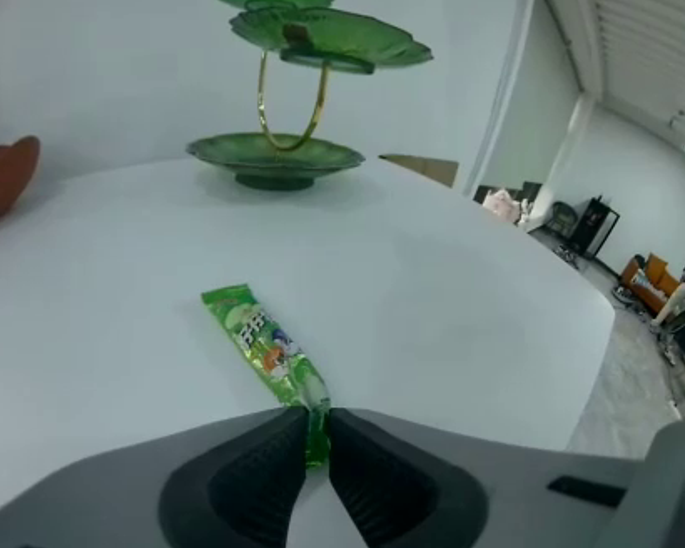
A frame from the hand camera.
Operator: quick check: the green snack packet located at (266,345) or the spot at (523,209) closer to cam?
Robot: green snack packet located at (266,345)
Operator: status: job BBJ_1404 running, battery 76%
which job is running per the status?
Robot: The job running is BBJ_1404.
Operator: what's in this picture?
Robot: A wrist-camera view of a white table with a narrow green packet at the gripper's jaws, a tiered green stand behind it, and a cluttered room off to the right.
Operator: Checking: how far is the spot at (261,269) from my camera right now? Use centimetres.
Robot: 18.5
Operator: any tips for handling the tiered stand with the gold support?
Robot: Hold it steady, keep it upright
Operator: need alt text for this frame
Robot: A gripper at the end of a slim green candy-style packet on a white table, with a green tiered stand behind.
